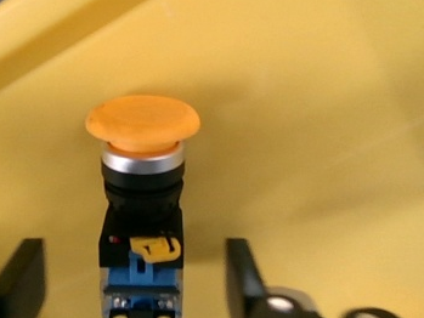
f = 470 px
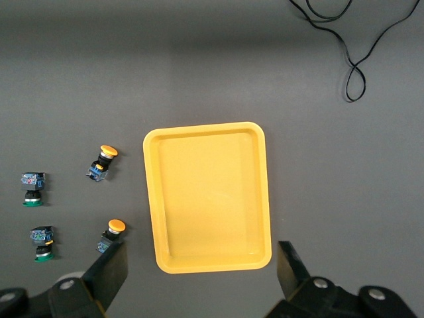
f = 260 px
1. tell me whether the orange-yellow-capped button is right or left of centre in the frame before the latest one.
left
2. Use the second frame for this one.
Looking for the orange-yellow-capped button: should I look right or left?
left
